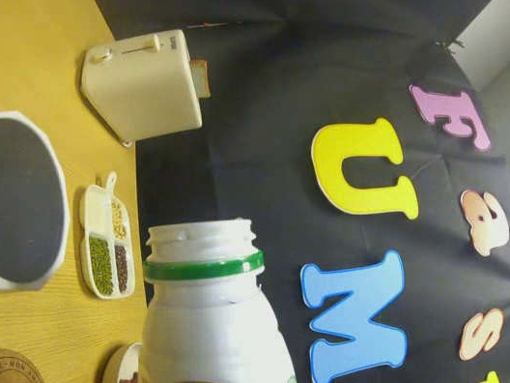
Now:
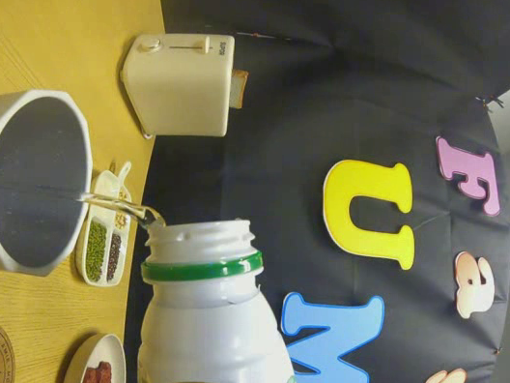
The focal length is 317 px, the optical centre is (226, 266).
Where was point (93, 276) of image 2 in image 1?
[105, 290]
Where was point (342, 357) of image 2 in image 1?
[373, 319]
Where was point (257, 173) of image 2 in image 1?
[243, 156]
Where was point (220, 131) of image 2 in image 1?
[196, 122]
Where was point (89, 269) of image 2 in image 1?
[99, 284]
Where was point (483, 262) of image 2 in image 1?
[489, 197]
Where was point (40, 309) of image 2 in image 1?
[60, 331]
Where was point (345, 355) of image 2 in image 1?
[375, 316]
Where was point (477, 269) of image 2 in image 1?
[485, 204]
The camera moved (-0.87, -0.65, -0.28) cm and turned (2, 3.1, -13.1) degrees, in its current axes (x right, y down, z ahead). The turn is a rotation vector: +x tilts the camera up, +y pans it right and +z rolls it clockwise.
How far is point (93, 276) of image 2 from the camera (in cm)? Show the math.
Same point in image 1: (105, 290)
Lens distortion: too large to triangulate
Depth by eye ≈ 34.9 cm
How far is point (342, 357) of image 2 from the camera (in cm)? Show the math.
Same point in image 1: (373, 319)
Lens distortion: too large to triangulate
Depth by eye ≈ 69.8 cm
